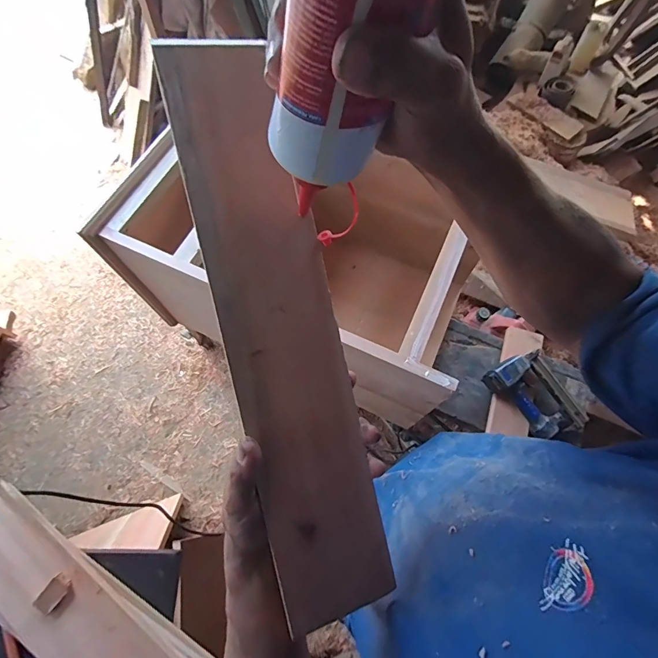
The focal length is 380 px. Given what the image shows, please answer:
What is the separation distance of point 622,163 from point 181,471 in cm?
230.9

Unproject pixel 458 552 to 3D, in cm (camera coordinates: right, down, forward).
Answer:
(10.2, 17.5, 29.9)

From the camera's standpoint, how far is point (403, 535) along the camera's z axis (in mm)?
386

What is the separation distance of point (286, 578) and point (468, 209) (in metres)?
0.297

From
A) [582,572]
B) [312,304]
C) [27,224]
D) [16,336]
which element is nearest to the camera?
[582,572]

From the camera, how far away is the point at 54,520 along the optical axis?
1.271 metres

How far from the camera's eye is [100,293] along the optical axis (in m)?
1.658

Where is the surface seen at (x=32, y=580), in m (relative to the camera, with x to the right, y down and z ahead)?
(-0.355, 0.301, 0.456)

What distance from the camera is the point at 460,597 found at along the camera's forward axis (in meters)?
0.267

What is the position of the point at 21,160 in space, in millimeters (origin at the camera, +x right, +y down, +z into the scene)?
(-1644, -899, 2038)

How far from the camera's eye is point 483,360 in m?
1.027

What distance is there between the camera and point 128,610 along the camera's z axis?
456 millimetres

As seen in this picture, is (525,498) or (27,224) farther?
(27,224)

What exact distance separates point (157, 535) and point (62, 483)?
49.5cm

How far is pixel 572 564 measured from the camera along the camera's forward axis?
0.225 meters

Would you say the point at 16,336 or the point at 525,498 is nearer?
the point at 525,498

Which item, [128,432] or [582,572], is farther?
[128,432]

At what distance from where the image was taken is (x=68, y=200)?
1.897 metres

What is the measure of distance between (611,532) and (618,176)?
2.119 metres

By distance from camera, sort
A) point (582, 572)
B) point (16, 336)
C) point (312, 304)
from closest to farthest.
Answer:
point (582, 572) < point (312, 304) < point (16, 336)

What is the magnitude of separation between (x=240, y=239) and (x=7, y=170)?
248.3cm

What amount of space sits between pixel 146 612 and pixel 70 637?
7.8 centimetres

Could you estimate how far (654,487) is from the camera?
23.1 centimetres
